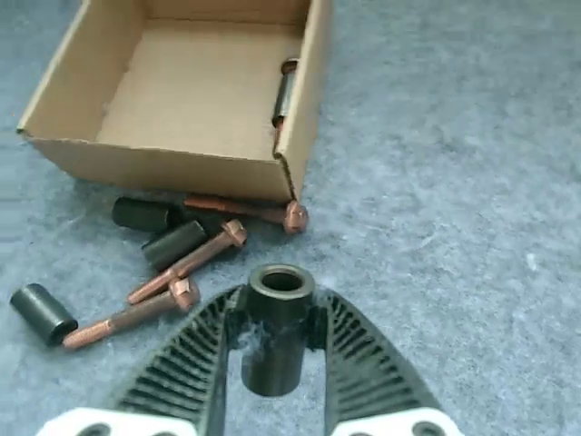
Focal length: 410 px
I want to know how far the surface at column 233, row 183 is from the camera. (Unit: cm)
22.5
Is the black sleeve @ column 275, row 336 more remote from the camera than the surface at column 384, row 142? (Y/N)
N
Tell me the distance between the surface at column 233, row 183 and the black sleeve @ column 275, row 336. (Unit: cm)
13.3
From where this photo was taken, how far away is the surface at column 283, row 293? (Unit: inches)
4.0
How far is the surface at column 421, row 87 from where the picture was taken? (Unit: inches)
10.6
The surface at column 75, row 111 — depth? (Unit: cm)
25.6
